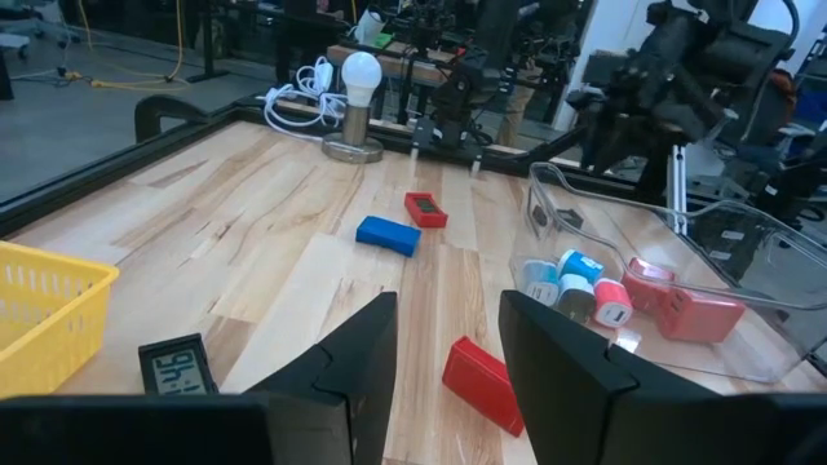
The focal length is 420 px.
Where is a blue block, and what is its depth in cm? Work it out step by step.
Pixel: (383, 233)
Edges: (359, 226), (416, 243)
Size in the image = √((416 - 359)² + (243 - 226)²) = 59 px
Actual size ≈ 6.2 cm
Depth = focal length · actual size / size in the image = 420 · 6.2 / 59 = 44.1 cm
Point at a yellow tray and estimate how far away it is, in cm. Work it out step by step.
Pixel: (56, 286)
Edges: (59, 255), (59, 384)
Size in the image = 384 - 255 = 129 px
Actual size ≈ 7.3 cm
Depth = focal length · actual size / size in the image = 420 · 7.3 / 129 = 23.8 cm
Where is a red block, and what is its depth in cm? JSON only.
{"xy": [699, 317], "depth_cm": 35.3}
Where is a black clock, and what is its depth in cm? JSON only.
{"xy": [176, 375], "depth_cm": 24.3}
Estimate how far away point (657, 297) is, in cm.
35.9
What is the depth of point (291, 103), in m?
0.753
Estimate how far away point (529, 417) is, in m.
0.087
